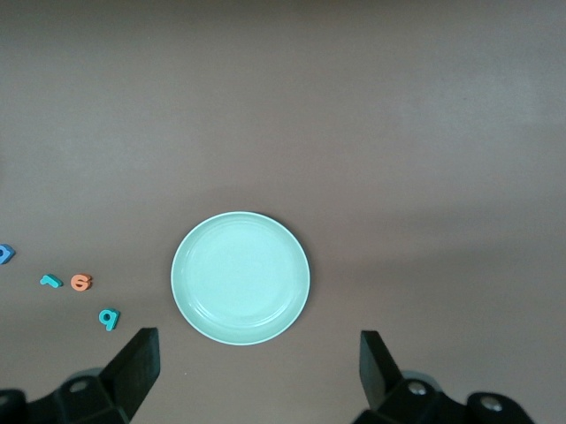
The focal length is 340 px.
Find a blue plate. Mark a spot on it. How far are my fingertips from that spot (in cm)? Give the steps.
Where the fingertips would meet: at (262, 337), depth ≈ 16.4 cm
Blue plate: at (240, 276), depth ≈ 50.8 cm
Forward = object depth - fingertip depth = 50.8 - 16.4 = 34.4 cm
Right of the fingertips ≈ -5.5 cm
Down from the fingertips ≈ 3.3 cm
Distance = √(forward² + right² + down²) = √(34.4² + (-5.5)² + 3.3²) = 35.0 cm
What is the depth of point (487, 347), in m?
0.530
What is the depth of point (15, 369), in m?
0.535
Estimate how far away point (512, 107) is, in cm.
48.2
